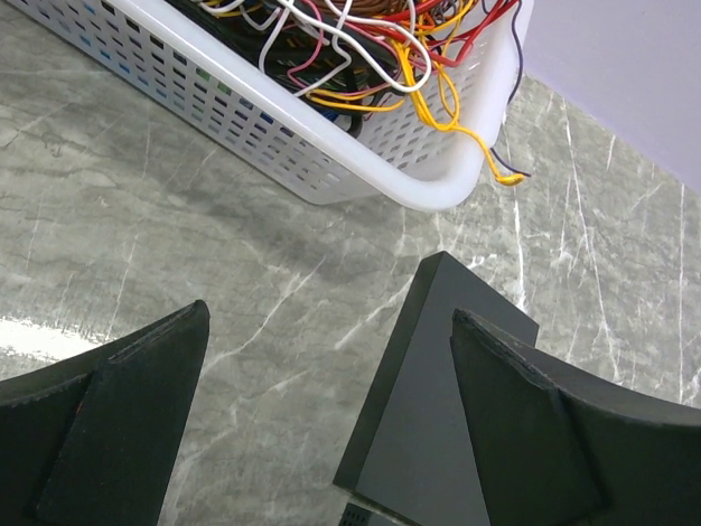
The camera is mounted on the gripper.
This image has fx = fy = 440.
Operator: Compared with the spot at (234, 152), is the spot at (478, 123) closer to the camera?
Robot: Yes.
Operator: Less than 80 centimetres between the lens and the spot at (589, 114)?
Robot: Yes.
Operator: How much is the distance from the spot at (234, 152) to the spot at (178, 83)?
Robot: 5.7 centimetres.
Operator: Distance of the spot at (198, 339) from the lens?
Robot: 14.0 centimetres.
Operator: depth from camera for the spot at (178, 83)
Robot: 20.6 centimetres.
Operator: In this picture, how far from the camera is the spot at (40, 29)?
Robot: 23.0 centimetres.
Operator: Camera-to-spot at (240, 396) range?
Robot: 23.0 centimetres.
